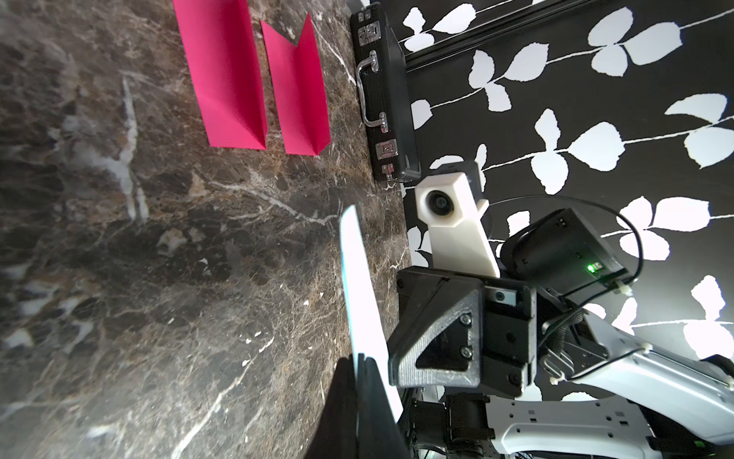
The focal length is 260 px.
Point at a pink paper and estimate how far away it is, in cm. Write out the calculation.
Pixel: (215, 26)
Edges: (192, 80), (258, 66)
Size in the image = √((258 - 192)² + (80 - 66)²) = 67 px
True size ≈ 5.2 cm
Distance from the camera = focal length × true size / size in the image = 260 × 5.2 / 67 = 20.2 cm
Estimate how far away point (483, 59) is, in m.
0.685
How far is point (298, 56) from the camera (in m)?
0.284
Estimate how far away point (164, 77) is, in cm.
15.2
